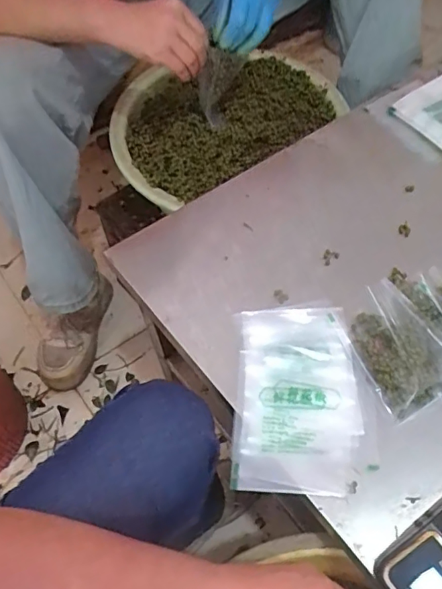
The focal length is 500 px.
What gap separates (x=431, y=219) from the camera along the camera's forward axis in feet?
2.058

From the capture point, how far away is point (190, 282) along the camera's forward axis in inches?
22.48

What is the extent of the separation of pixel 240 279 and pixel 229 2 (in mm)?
397

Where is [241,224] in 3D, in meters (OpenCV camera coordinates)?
(0.026, -0.083, 0.619)

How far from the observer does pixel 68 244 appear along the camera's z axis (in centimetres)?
85.8

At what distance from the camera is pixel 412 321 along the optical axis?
1.705 feet

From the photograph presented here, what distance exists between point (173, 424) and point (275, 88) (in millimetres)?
670

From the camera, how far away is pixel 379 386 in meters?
0.489

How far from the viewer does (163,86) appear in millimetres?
933

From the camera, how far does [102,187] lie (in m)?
1.294

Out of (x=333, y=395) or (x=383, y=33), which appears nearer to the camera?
(x=333, y=395)

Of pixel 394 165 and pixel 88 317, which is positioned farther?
pixel 88 317

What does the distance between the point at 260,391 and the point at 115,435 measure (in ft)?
0.484

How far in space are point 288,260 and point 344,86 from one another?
0.535m

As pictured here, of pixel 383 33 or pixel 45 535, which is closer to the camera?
pixel 45 535

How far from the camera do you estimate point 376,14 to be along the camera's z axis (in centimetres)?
90.1

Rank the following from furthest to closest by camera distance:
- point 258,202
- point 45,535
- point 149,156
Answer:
point 149,156 → point 258,202 → point 45,535

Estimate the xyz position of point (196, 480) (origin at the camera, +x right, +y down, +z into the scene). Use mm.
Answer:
(-22, 165, 432)

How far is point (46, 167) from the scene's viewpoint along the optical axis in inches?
31.85

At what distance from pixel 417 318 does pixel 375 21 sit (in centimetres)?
63.1

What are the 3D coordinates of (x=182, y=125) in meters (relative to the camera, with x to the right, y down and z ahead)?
(-0.061, -0.266, 0.829)

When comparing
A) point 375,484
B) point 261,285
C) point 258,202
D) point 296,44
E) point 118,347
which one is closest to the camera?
point 375,484

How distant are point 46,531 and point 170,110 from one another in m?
0.720
